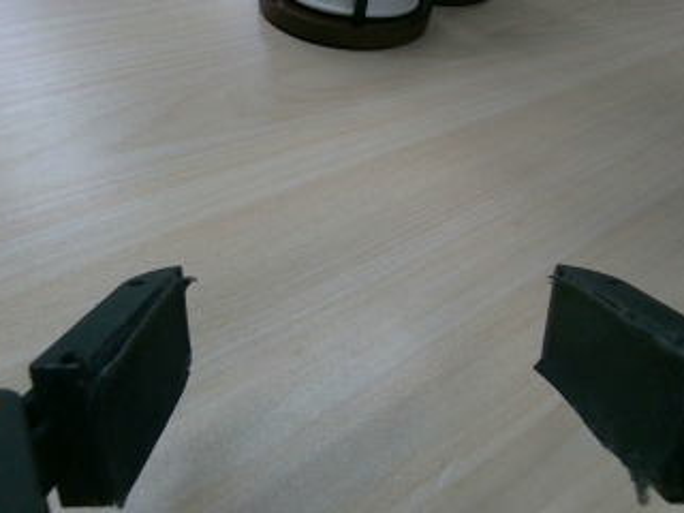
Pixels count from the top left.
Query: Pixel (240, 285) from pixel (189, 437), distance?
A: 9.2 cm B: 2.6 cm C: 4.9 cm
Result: C
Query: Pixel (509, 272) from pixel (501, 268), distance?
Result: 0.3 cm.
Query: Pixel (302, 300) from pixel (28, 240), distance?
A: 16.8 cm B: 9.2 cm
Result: B
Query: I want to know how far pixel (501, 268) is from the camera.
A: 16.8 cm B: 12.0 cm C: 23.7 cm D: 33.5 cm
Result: A
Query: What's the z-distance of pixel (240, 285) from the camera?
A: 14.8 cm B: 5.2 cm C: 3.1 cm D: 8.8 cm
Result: A
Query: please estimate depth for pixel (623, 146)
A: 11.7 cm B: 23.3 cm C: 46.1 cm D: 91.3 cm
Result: B
